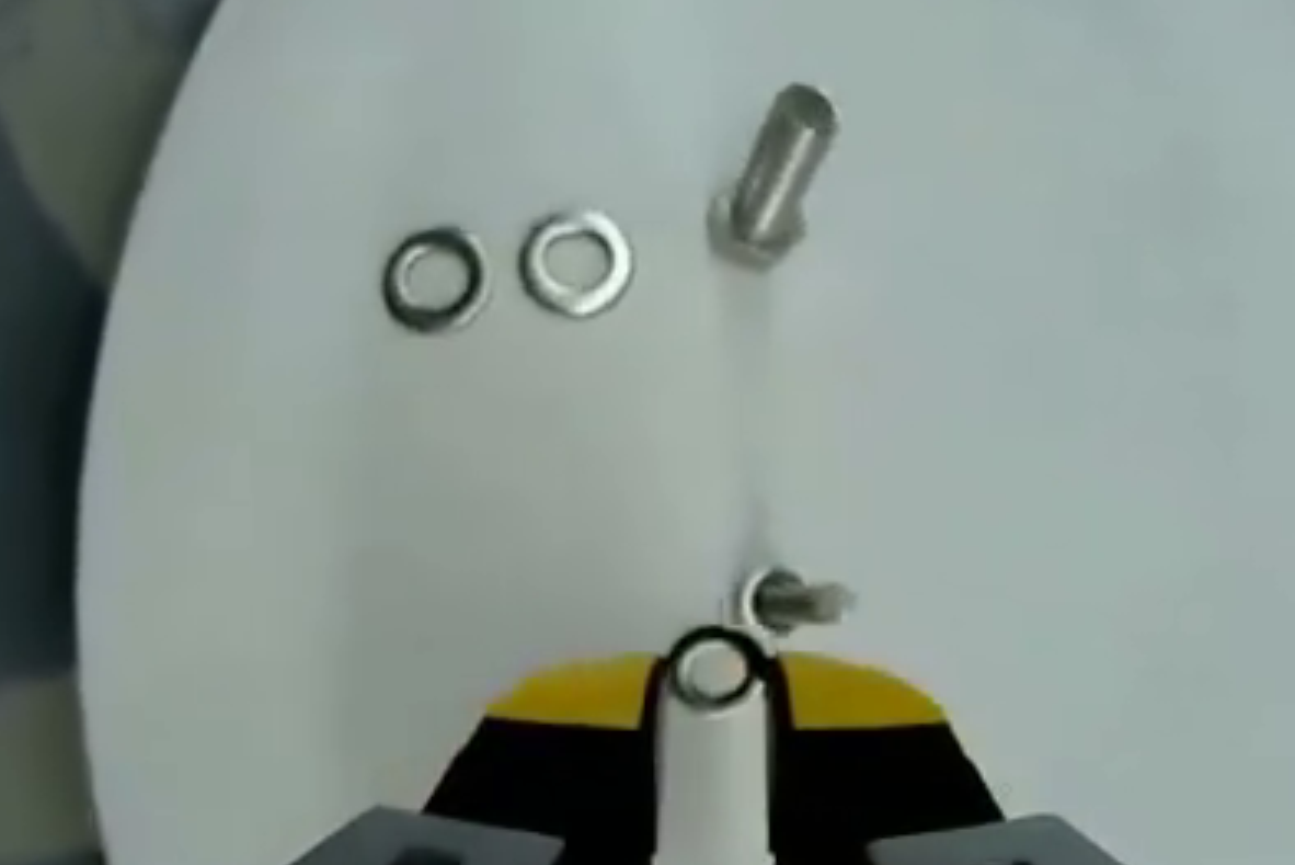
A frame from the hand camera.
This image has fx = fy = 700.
How much is the width of the small washer @ <586, 222>?
Answer: 1.4 inches.
